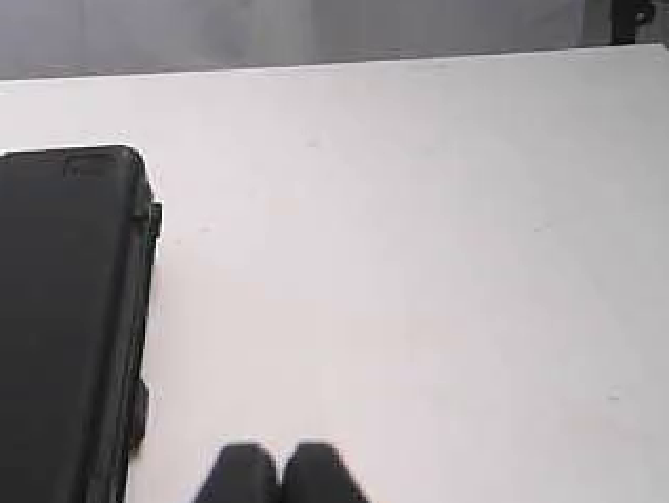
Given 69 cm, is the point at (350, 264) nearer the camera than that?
yes
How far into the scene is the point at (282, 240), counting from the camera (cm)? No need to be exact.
The depth is 50 cm.
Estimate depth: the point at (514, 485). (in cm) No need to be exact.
Looks like 37 cm.
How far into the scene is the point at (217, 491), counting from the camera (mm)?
100 mm or so.
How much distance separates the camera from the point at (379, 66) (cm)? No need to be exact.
Approximately 68 cm.
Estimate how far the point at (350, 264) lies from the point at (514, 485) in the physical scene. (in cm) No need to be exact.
Best guess: 15 cm.
